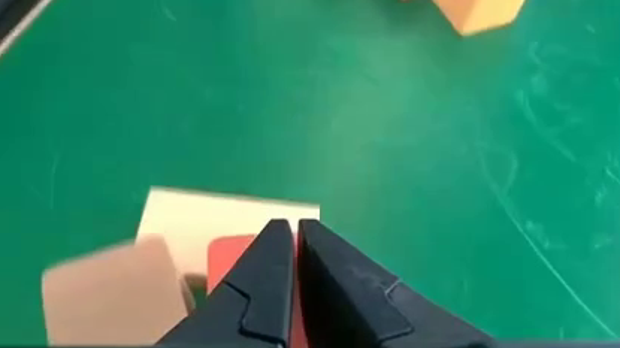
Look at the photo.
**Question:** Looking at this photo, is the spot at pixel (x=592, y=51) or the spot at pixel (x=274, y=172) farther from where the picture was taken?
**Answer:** the spot at pixel (x=592, y=51)

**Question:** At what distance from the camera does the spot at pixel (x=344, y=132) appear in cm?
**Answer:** about 20.2 cm

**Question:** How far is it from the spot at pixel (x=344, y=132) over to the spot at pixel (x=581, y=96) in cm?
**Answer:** about 10.3 cm

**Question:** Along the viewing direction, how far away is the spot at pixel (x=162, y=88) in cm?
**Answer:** about 20.8 cm

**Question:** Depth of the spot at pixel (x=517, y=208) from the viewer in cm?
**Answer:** about 19.0 cm

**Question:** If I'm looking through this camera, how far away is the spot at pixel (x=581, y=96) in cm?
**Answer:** about 21.7 cm

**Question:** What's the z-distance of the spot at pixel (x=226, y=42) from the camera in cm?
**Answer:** about 22.3 cm

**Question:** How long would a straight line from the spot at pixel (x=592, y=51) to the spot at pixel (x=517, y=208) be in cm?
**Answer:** about 9.3 cm

